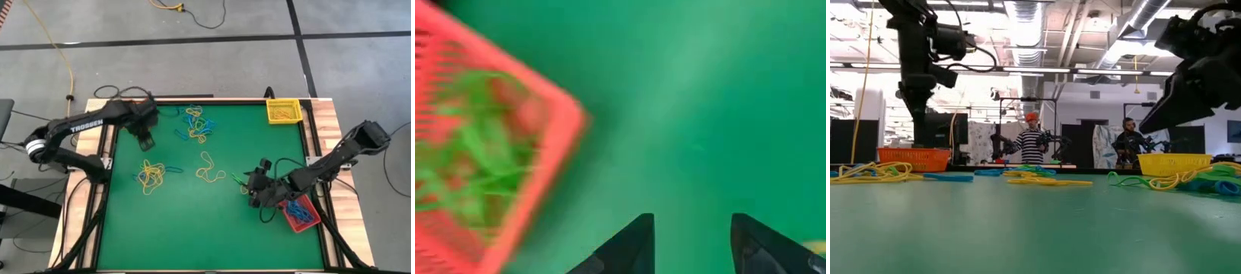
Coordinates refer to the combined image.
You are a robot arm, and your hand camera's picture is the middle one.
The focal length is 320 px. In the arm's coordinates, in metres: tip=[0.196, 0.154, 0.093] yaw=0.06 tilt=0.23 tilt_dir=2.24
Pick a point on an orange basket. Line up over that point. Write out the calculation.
Orange basket: pixel (452, 151)
Going straight down, the gripper lands at: (700, 178)
Gap right in the picture ~ -0.169 m
Gap up in the picture ~ 0.015 m
Picture right, in the arm's axes = (cos(yaw), sin(yaw)) = (cos(0.06), sin(0.06)) = (0.998, 0.060)
Picture up, in the arm's axes = (-sin(yaw), cos(yaw)) = (-0.060, 0.998)
Move = gap right * picture right + gap up * picture up = -0.169 * (0.998, 0.060) + 0.015 * (-0.060, 0.998) = (-0.170, 0.005) m
New position = tip + move = (0.196, 0.154) + (-0.170, 0.005) = (0.026, 0.159) m
Length of the move = sqrt((-0.170)**2 + 0.005**2) = 0.170 m
Lined up already (within 0.02 m)? 0.170 >= 0.02, so no
